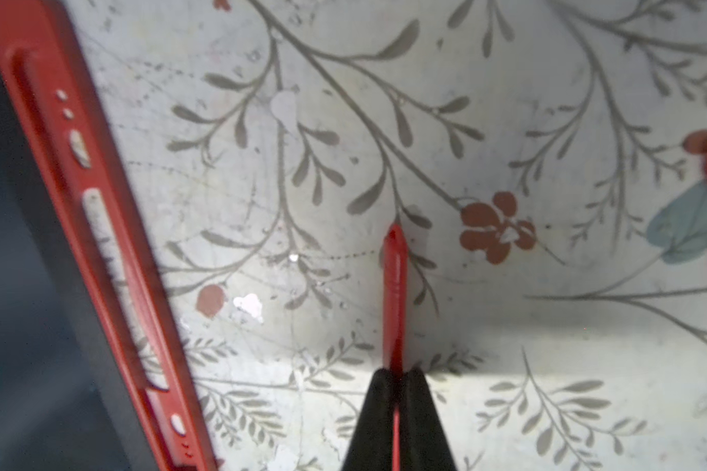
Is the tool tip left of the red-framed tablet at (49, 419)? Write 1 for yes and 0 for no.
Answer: 0
